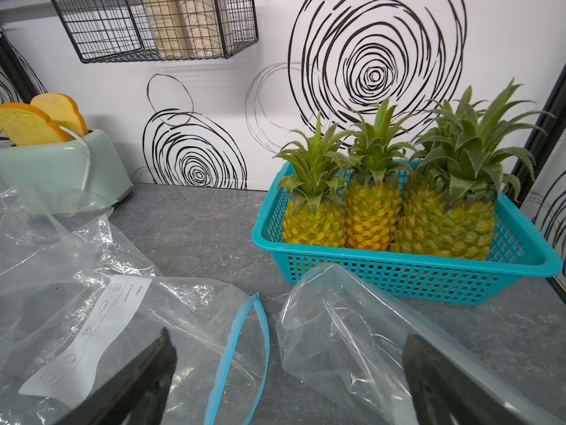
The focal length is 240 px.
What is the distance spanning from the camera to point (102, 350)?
0.258 metres

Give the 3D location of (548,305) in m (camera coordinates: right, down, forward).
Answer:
(0.367, 0.119, 0.316)

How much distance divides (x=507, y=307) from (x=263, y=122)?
0.543 meters

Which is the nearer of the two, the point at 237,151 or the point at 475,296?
the point at 475,296

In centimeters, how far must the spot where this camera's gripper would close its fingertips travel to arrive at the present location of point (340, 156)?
21.9

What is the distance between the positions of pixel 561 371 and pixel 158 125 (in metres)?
0.844

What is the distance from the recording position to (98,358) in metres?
0.251

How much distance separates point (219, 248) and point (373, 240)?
11.25 inches

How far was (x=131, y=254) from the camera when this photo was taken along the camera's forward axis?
1.100 ft

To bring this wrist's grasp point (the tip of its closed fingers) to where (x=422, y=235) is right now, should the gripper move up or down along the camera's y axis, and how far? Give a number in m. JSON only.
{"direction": "up", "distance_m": 0.023}

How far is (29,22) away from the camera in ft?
1.874

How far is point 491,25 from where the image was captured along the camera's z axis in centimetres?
37.6

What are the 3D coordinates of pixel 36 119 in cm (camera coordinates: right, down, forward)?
(-49.4, -17.4, 48.8)

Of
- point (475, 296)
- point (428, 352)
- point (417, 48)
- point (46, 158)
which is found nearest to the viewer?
point (428, 352)

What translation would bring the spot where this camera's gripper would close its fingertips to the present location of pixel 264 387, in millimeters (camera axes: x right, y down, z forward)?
(-25, 138, 180)

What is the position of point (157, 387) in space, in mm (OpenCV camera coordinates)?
(-44, 57, 84)

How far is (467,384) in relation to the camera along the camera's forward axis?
6.6 centimetres

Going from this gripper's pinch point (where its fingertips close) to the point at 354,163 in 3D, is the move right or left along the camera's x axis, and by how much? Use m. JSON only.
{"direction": "right", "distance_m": 0.086}

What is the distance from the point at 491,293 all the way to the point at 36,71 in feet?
3.525

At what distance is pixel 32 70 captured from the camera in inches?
25.25

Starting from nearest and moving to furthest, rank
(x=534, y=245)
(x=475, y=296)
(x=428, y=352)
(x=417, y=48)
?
(x=428, y=352)
(x=534, y=245)
(x=475, y=296)
(x=417, y=48)

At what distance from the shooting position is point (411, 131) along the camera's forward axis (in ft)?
1.617

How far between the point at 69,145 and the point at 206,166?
0.288m

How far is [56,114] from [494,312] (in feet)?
2.930

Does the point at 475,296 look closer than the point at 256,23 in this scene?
Yes

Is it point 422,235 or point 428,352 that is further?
point 422,235

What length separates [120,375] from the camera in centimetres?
7.2
